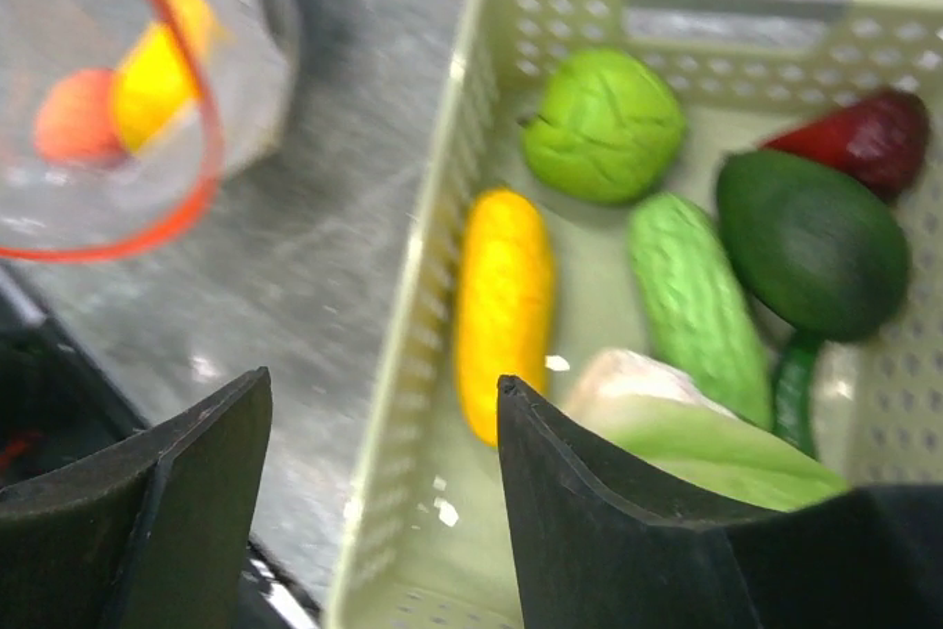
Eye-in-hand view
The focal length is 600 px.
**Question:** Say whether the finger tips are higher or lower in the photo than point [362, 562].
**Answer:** The finger tips are higher in the photo.

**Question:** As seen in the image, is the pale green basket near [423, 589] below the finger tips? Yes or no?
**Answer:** Yes.

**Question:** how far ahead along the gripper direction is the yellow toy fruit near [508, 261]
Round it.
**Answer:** Around 11 cm forward.

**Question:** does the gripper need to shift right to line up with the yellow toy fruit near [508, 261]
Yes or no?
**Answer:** yes

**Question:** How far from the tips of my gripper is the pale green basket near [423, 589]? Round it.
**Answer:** Estimated at 18 cm.

